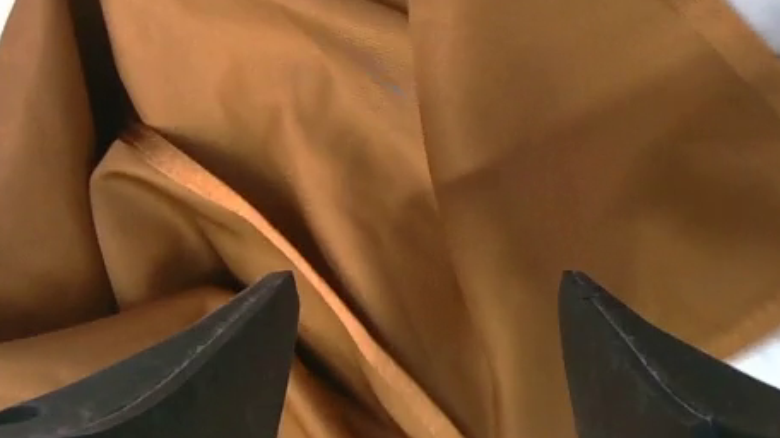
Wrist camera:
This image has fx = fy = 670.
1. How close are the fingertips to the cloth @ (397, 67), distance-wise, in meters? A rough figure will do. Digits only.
0.06
